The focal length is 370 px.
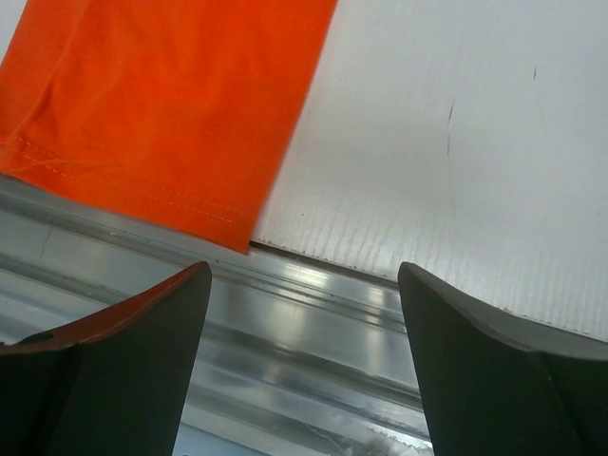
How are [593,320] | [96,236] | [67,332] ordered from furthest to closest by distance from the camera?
[96,236]
[593,320]
[67,332]

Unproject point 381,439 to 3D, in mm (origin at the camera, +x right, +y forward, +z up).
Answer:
(34, 164, -92)

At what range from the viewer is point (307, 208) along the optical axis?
0.616 feet

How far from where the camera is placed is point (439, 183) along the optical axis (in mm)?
184

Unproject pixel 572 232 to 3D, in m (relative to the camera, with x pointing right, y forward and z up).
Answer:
(0.127, 0.175, 0.000)

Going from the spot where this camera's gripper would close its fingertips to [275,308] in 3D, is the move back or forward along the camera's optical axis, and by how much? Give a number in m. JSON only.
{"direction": "forward", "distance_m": 0.029}

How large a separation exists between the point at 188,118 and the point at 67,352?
15.5cm

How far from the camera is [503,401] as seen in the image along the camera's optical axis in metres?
0.072

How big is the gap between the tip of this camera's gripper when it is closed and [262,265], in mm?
39

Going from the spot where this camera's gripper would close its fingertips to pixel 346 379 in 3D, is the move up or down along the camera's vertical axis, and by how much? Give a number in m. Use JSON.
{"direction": "down", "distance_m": 0.050}

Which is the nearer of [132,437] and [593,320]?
[132,437]

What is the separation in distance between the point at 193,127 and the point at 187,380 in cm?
12.6

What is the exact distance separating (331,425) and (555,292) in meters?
0.120

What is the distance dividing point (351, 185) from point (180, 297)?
0.106m

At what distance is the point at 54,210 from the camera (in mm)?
198

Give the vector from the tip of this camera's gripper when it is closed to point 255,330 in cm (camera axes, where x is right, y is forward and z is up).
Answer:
(-2.3, 2.9, -2.9)

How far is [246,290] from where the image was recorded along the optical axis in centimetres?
18.2

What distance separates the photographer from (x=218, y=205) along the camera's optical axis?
18.2 centimetres

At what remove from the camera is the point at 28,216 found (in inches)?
7.87

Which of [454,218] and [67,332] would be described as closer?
[67,332]

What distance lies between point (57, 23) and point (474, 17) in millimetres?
235

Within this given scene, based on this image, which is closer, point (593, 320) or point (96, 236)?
point (593, 320)

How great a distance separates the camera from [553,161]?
18.1 centimetres

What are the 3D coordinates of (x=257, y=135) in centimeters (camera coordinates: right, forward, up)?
(-2.4, 18.9, 5.0)

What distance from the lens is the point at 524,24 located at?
0.631 ft

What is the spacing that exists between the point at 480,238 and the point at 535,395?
12.7 cm

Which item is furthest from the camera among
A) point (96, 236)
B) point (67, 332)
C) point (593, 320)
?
point (96, 236)
